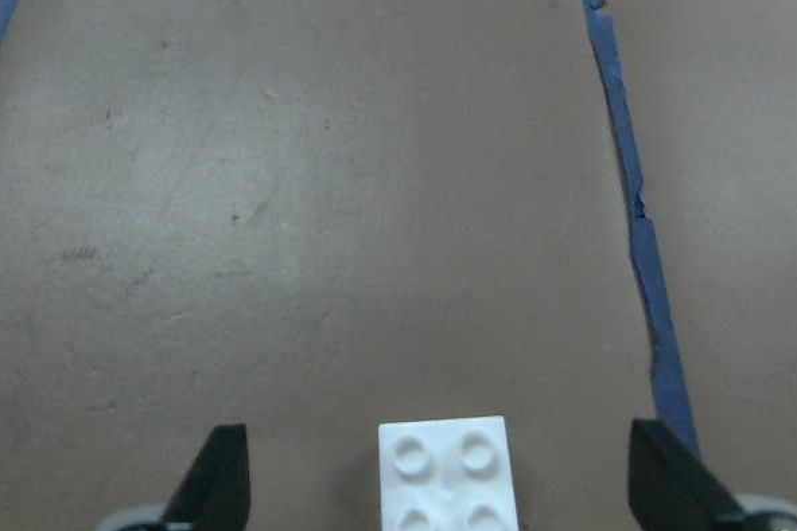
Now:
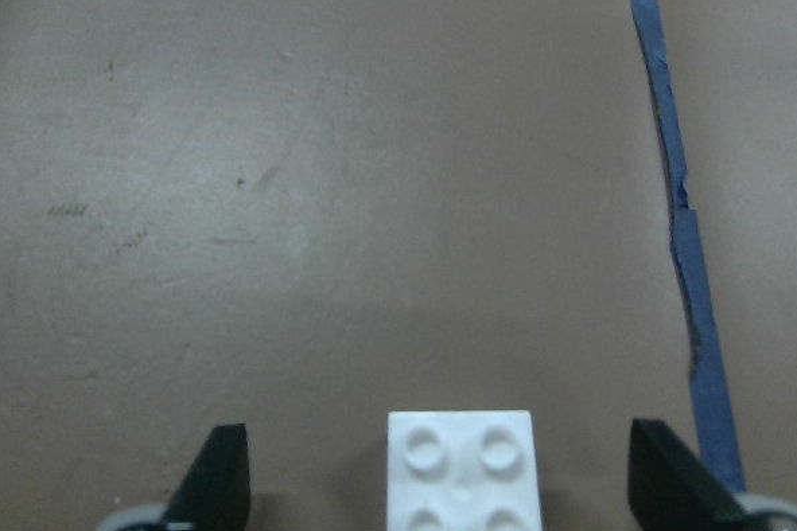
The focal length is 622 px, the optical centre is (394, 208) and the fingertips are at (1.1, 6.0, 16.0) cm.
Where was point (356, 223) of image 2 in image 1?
[342, 250]
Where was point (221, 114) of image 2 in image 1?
[213, 155]
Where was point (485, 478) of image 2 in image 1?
[466, 479]
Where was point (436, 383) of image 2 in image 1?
[422, 393]
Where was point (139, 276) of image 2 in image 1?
[148, 311]
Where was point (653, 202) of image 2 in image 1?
[613, 213]
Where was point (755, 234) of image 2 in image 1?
[708, 238]
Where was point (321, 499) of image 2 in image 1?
[322, 504]
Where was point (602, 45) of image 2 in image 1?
[561, 66]
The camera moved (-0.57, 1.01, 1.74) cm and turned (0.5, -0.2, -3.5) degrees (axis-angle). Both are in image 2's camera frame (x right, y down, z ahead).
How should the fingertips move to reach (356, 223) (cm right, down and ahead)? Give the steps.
Same point in image 1: (342, 250)
Lens distortion: small
With the camera's turn undone = (342, 250) rotated by (-0.5, 0.2, 3.5) degrees = (342, 252)
Parallax in y = 252 − 223 = 29 px
Pixels from centre = 252 − 208 = 44 px
Depth = (focal length × move down − pixels from centre × move ahead) / parallax = (622 × 1.01 − 44 × 1.74) / 29 = (628.22 − 76.56) / 29 = 551.66 / 29 = 19.0 cm
Right of the camera = (x − centre x) × depth / focal length = (356 − 394) × 19.0 / 622 = -1.2 cm
Down from the camera = (y − centre y) × depth / focal length = (223 − 208) × 19.0 / 622 = 0.5 cm
Offset = (right, down, depth) − fingertips = (-1.2, 0.5, 19.0) − (1.1, 6.0, 16.0) = (-2.3, -5.5, 3.0) cm
Would closing now pinch that exact spot? no
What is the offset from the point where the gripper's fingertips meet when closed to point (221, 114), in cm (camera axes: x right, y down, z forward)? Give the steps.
Same point in image 1: (213, 155)
Lens distortion: small
With the camera's turn undone = (213, 155) rotated by (-0.5, 0.2, 3.5) degrees = (219, 150)
Parallax in y = 150 − 114 = 36 px
Pixels from centre = 150 − 208 = -58 px
Depth = (focal length × move down − pixels from centre × move ahead) / parallax = (622 × 1.01 − (-58) × 1.74) / 36 = (628.22 − (-100.92)) / 36 = 729.14 / 36 = 20.3 cm
Right of the camera = (x − centre x) × depth / focal length = (221 − 394) × 20.3 / 622 = -5.6 cm
Down from the camera = (y − centre y) × depth / focal length = (114 − 208) × 20.3 / 622 = -3.1 cm
Offset = (right, down, depth) − fingertips = (-5.6, -3.1, 20.3) − (1.1, 6.0, 16.0) = (-6.7, -9.1, 4.3) cm
Would closing now pinch that exact spot? no
